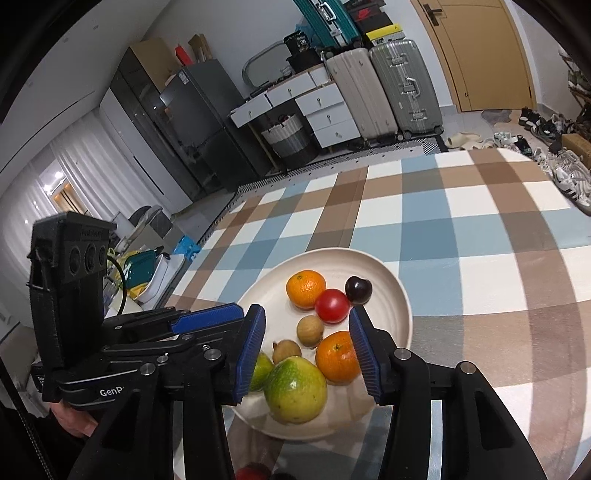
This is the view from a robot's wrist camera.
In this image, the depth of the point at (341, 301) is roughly 0.195 meters.
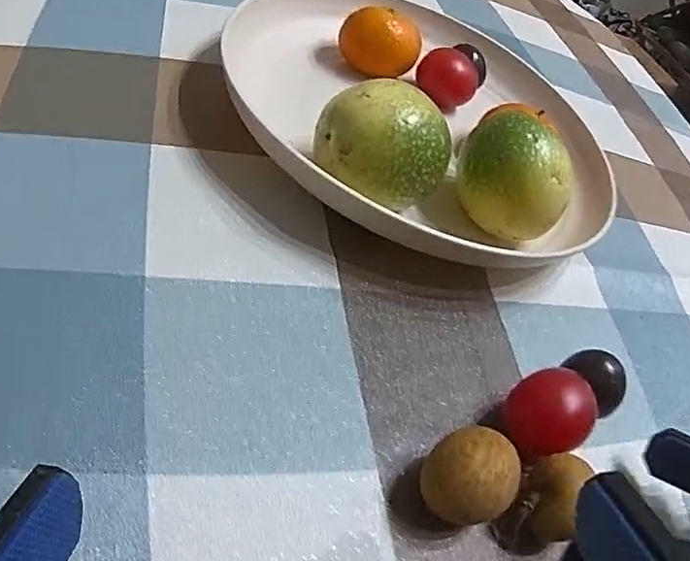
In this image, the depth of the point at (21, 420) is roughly 0.139 meters.
